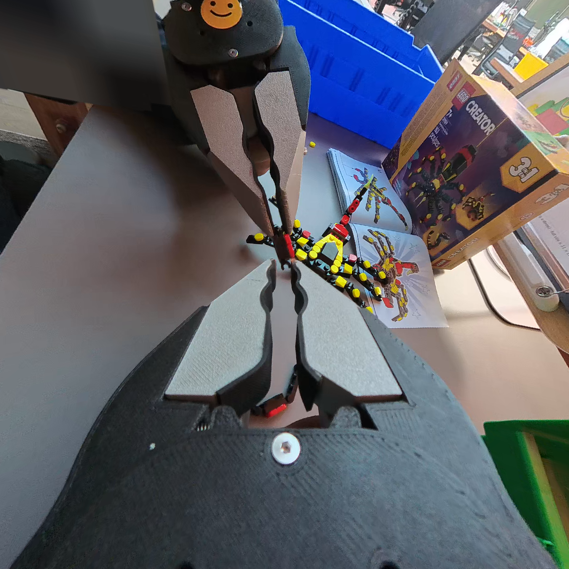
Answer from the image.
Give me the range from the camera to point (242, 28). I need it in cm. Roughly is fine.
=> 15 cm
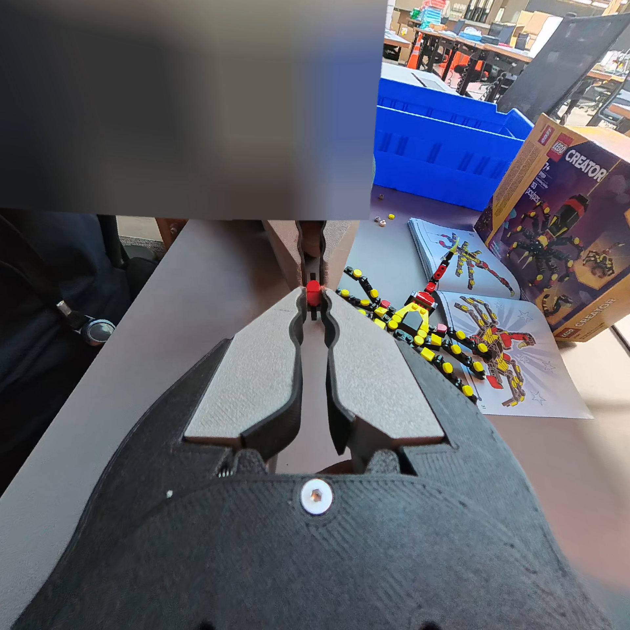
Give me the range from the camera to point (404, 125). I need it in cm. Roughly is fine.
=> 36 cm
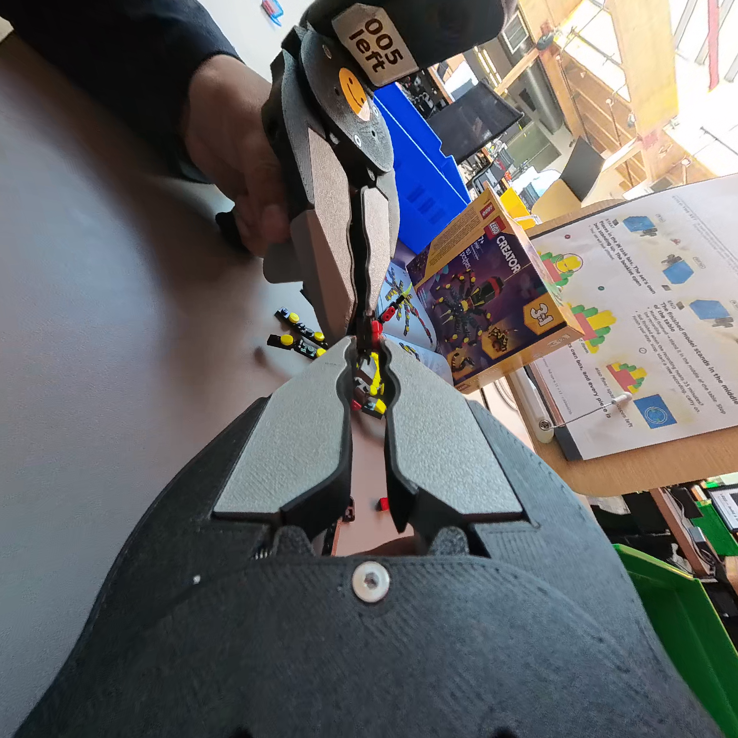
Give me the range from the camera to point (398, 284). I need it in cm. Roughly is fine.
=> 39 cm
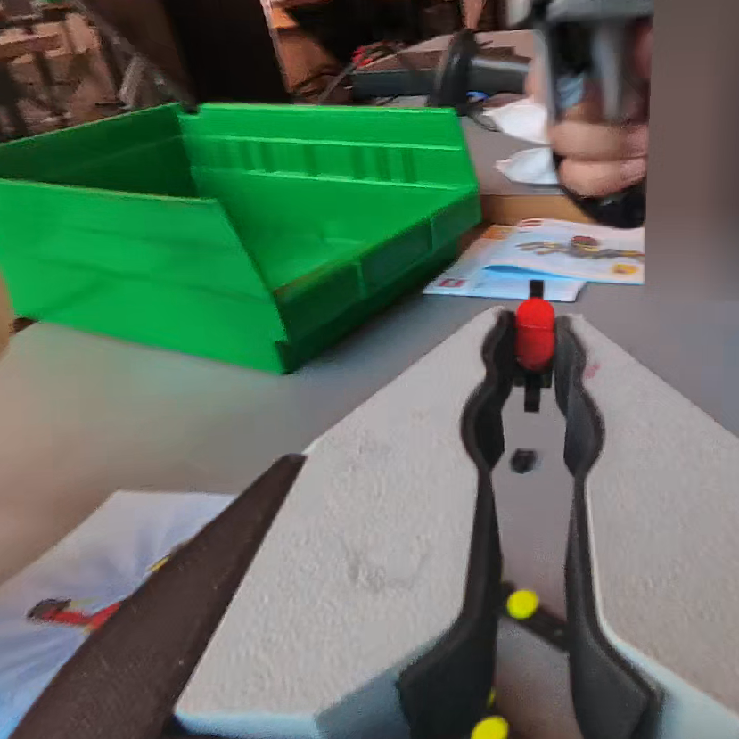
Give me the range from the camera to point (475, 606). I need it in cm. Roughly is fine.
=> 7 cm
